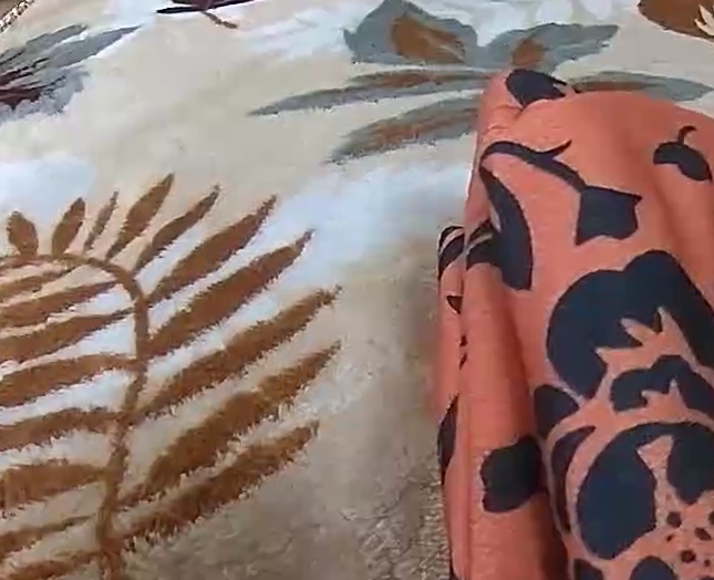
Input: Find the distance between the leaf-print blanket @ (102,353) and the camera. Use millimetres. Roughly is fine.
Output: Roughly 165 mm.
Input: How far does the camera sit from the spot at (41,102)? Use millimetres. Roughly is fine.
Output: Roughly 285 mm.
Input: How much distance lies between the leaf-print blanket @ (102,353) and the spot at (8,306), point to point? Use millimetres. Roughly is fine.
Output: Roughly 47 mm.
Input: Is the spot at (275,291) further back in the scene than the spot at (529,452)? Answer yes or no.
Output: Yes.
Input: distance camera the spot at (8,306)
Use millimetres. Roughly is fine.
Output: Roughly 185 mm.
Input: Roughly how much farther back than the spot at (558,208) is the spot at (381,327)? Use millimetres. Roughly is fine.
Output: Roughly 63 mm.
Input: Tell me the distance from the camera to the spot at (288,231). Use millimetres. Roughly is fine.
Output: Roughly 194 mm.
